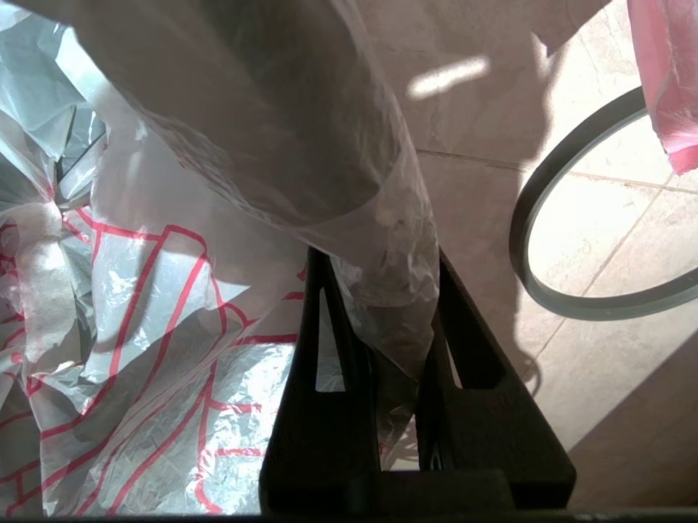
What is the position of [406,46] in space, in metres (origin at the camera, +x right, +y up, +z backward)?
(0.037, 0.140, -0.306)

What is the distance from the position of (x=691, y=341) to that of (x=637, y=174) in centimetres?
29.4

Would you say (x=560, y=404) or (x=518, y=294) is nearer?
(x=518, y=294)

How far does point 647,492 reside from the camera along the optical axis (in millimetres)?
878

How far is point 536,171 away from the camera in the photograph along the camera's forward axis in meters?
0.379

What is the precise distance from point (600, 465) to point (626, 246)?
1.708 ft

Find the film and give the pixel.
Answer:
[371, 219]

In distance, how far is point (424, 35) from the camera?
302 millimetres

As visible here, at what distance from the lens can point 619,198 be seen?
1.328 feet

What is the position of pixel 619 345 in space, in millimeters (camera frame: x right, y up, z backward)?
(320, -100, -555)

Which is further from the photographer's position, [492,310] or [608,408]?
[608,408]

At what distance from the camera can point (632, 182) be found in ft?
1.295

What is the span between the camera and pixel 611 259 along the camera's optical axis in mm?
457

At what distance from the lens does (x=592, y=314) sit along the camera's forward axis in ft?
1.639

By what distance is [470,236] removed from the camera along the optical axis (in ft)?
1.388

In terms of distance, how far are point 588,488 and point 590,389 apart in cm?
35.0

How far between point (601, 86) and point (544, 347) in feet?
1.034

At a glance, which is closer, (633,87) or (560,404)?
(633,87)
